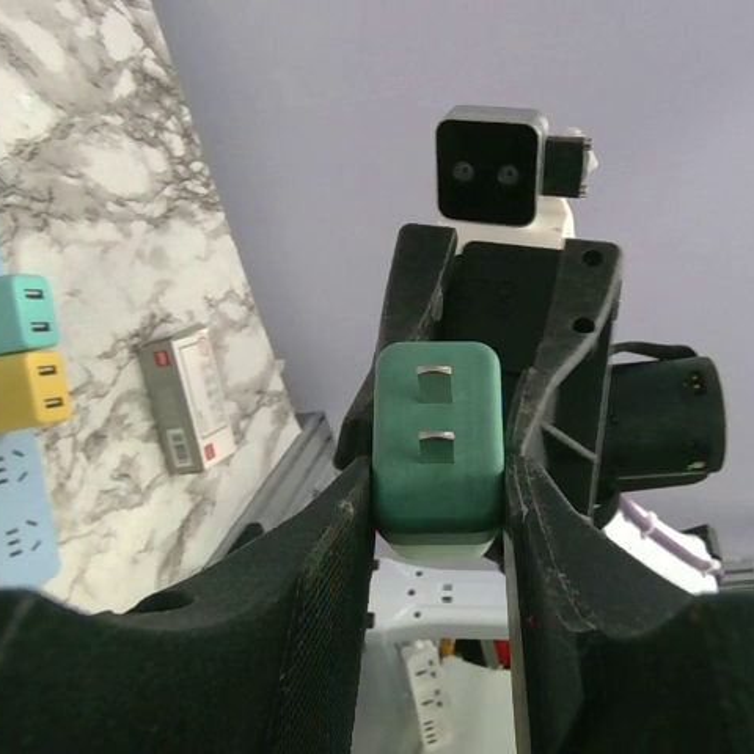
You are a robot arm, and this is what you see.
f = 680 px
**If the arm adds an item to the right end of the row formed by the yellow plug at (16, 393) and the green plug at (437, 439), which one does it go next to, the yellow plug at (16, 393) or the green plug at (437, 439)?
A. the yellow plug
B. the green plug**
B

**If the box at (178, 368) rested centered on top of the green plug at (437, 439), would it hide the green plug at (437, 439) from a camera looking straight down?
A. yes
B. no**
A

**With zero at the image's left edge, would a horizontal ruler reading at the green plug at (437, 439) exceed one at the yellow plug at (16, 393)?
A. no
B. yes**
B

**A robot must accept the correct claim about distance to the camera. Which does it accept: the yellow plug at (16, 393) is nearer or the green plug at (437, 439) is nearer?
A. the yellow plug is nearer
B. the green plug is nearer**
B

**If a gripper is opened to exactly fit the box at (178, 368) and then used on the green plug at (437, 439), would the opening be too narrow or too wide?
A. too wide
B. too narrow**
A

